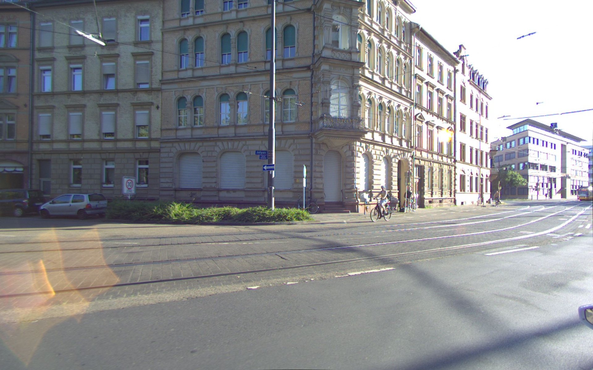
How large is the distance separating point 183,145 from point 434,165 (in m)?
23.9

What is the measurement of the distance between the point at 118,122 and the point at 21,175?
1287 centimetres

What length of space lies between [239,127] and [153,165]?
725 cm

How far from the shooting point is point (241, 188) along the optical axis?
2092cm

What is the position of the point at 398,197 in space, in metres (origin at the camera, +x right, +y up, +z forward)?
(8.99, -0.90, 27.43)

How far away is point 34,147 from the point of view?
78.7 ft

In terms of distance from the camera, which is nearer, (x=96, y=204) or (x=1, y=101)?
(x=96, y=204)

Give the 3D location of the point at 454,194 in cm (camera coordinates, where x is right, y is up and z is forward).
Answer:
(1788, -75, 3499)

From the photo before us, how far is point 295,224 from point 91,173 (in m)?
18.4

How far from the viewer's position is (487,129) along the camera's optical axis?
150ft

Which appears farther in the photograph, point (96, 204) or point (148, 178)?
point (148, 178)

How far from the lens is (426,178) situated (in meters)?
30.5

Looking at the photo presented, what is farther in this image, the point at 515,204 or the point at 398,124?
the point at 515,204

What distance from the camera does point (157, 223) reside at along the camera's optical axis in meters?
15.2

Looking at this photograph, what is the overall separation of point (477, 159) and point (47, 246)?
4619cm

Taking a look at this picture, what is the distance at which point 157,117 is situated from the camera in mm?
22678

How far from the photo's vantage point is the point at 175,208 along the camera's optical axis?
51.5 feet

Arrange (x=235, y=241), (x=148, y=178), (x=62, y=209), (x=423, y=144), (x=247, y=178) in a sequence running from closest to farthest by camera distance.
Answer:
(x=235, y=241) < (x=62, y=209) < (x=247, y=178) < (x=148, y=178) < (x=423, y=144)

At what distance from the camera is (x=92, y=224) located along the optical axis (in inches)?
572

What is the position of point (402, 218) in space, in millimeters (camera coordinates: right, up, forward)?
(6103, -1758, 17902)

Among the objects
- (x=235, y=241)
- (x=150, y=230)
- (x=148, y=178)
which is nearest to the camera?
(x=235, y=241)

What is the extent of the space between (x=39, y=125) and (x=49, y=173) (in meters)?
3.77

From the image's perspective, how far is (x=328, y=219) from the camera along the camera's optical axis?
1668 cm
